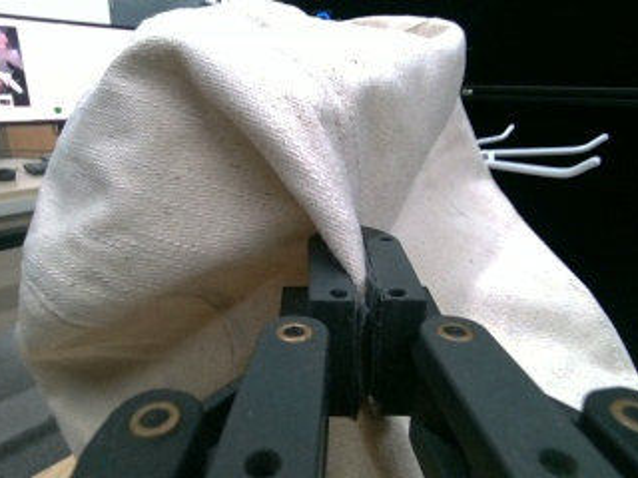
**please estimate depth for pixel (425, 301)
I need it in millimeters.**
Approximately 80 millimetres.

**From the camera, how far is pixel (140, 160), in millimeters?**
Approximately 105 millimetres.

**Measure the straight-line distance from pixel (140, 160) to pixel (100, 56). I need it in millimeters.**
Approximately 1894 millimetres.

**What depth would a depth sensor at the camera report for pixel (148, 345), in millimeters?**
Approximately 125 millimetres.

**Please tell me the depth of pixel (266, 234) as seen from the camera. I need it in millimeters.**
Approximately 113 millimetres.

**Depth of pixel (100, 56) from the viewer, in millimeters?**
Approximately 1665 millimetres.

